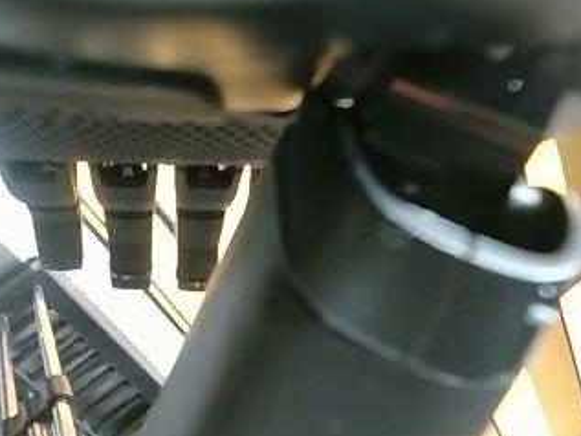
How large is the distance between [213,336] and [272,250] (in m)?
0.01

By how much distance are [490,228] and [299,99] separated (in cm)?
2.3

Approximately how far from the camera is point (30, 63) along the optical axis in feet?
0.17

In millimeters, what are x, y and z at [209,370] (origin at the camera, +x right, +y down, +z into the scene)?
(-9, 17, 60)

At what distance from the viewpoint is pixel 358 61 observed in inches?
2.23

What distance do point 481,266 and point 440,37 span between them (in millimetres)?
21

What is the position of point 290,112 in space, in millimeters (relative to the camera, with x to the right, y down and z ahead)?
(-1, -11, 65)

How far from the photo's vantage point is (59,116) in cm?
6.3

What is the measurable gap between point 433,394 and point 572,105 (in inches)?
1.21

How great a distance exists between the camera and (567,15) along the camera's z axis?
0.06m

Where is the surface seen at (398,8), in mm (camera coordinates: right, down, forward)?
(8, -17, 53)

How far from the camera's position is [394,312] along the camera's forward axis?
0.06m

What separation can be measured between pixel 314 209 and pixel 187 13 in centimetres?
2.0

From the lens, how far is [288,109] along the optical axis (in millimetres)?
64

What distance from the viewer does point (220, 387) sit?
5.9 cm

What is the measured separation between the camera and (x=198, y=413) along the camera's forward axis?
61mm

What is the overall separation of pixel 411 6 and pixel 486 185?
0.061 ft

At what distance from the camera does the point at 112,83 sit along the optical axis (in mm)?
56
